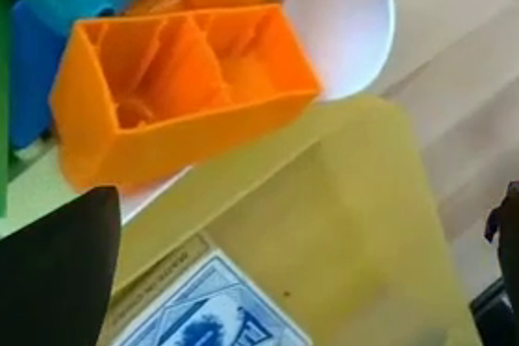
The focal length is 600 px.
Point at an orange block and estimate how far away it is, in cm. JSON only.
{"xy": [180, 82], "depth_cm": 16.7}
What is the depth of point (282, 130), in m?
0.194
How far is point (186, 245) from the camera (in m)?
0.253
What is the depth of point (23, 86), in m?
0.172
